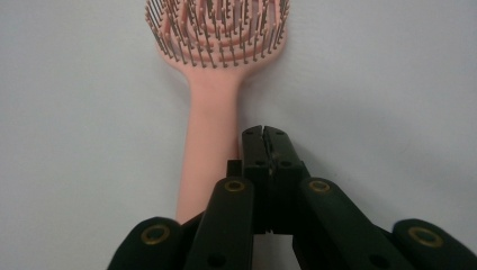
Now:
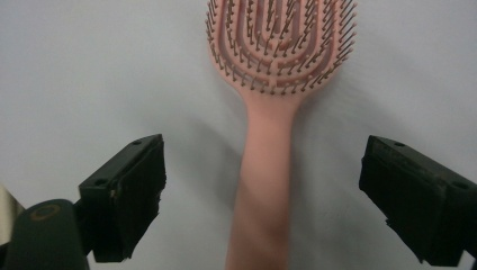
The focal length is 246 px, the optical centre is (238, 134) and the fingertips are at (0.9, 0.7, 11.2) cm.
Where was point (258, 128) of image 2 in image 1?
[200, 99]
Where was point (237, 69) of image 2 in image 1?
[180, 51]
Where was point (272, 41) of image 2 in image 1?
[215, 25]
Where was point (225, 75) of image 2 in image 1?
[169, 59]
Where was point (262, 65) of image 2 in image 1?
[206, 47]
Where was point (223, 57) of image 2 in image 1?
[168, 46]
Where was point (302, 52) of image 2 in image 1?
[245, 33]
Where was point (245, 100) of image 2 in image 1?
[188, 76]
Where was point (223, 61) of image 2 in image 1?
[167, 47]
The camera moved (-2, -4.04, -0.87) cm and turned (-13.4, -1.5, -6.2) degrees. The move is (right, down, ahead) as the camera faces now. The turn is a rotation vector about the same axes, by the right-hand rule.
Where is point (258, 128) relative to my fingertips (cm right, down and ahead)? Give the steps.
Match in image 1: (200, 99)
Lens distortion: small
With the camera's turn undone = (200, 99) rotated by (13.4, 1.5, 6.2) degrees = (212, 34)
Shift in y = 34 - 128 = -94 px
Pixels from centre = 34 - 134 = -100 px
Depth = (focal length * move down - pixels from centre * move ahead) / shift = (246 * (-4.04) - (-100) * (-0.87)) / (-94) = (-993.84 - 87) / (-94) = -1080.84 / (-94) = 11.5 cm
Right of the camera = (x - centre x) * depth / focal length = (258 - 238) * 11.5 / 246 = 0.9 cm
Down from the camera = (y - centre y) * depth / focal length = (128 - 134) * 11.5 / 246 = -0.3 cm
From the fingertips = (right, down, depth) - fingertips = (0.9, -0.3, 11.5) - (0.9, 0.7, 11.2) = (0.0, -1.0, 0.3) cm
Would closing now pinch that exact spot? maybe
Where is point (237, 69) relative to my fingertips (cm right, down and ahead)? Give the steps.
Match in image 1: (180, 51)
Lens distortion: small
With the camera's turn undone = (180, 51) rotated by (13.4, 1.5, 6.2) degrees = (194, -26)
Shift in y = -26 - 69 = -95 px
Pixels from centre = -26 - 134 = -160 px
Depth = (focal length * move down - pixels from centre * move ahead) / shift = (246 * (-4.04) - (-160) * (-0.87)) / (-95) = (-993.84 - 139.2) / (-95) = -1133.04 / (-95) = 11.9 cm
Right of the camera = (x - centre x) * depth / focal length = (237 - 238) * 11.9 / 246 = 0.0 cm
Down from the camera = (y - centre y) * depth / focal length = (69 - 134) * 11.9 / 246 = -3.1 cm
From the fingertips = (right, down, depth) - fingertips = (0.0, -3.1, 11.9) - (0.9, 0.7, 11.2) = (-0.9, -3.8, 0.7) cm
Would closing now pinch that exact spot? no
